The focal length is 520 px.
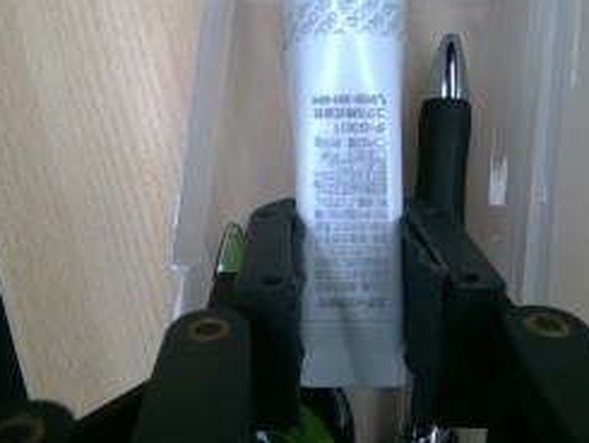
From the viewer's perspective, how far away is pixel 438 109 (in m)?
0.101

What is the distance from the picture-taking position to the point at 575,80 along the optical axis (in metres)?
0.123

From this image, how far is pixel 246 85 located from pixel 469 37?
5.5cm

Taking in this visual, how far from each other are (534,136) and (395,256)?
60 mm

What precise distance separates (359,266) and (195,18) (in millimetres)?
77

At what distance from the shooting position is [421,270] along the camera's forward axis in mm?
80

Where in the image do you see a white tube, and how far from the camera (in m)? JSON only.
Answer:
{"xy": [342, 133], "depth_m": 0.085}

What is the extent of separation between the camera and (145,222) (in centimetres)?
12.6

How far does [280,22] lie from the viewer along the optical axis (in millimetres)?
125

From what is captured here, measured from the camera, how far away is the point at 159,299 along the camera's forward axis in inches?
4.94

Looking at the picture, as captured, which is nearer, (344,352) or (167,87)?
(344,352)

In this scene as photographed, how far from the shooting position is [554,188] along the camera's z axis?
123mm

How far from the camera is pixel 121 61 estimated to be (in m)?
0.127

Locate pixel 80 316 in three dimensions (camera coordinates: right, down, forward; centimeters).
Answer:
(-5.1, 2.3, 12.6)

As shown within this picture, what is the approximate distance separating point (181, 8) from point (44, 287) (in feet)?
0.247

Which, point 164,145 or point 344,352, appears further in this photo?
point 164,145

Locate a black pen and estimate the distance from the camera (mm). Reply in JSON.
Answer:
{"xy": [445, 143], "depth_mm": 95}

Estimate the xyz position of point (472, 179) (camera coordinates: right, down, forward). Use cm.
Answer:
(4.3, -1.0, 12.3)

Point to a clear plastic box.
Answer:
[198, 133]
